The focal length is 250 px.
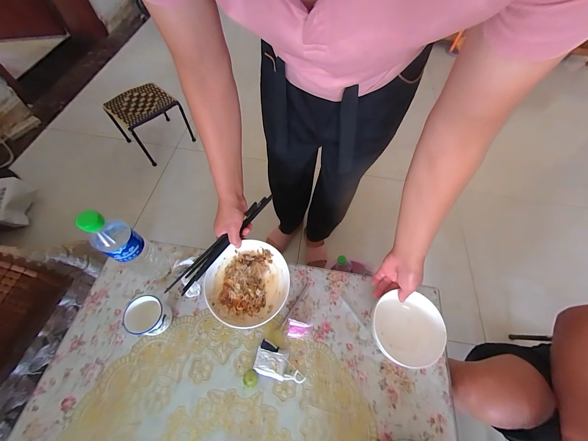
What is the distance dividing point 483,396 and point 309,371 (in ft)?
1.15

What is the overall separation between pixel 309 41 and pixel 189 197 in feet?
4.17

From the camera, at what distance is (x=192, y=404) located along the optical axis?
0.47m

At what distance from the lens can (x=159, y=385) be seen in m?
0.48

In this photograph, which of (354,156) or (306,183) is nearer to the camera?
(354,156)

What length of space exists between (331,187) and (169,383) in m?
0.59

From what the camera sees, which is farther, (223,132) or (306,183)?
(306,183)

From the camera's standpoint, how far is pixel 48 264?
773 millimetres

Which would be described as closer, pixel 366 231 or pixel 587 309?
pixel 587 309

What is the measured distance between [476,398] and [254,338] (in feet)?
1.52

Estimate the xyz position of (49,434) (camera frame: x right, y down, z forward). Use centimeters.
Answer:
(-43.6, 38.1, 44.1)

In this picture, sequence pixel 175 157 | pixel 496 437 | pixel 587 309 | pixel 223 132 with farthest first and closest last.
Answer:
pixel 175 157
pixel 496 437
pixel 587 309
pixel 223 132

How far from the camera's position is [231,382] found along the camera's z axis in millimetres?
491

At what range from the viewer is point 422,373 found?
513mm

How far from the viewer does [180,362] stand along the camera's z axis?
1.661 feet

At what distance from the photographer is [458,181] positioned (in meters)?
0.35

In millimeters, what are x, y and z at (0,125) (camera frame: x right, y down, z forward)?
(-1894, -617, 1600)

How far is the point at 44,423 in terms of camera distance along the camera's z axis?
44.7 centimetres

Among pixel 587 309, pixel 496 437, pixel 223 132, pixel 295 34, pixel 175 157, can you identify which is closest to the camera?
pixel 295 34

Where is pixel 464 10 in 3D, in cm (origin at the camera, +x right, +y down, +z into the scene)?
(13.0, -16.0, 18.9)

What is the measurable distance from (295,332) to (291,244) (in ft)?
2.28

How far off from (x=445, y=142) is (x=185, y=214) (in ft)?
4.17

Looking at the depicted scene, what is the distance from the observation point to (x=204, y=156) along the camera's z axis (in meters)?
1.51
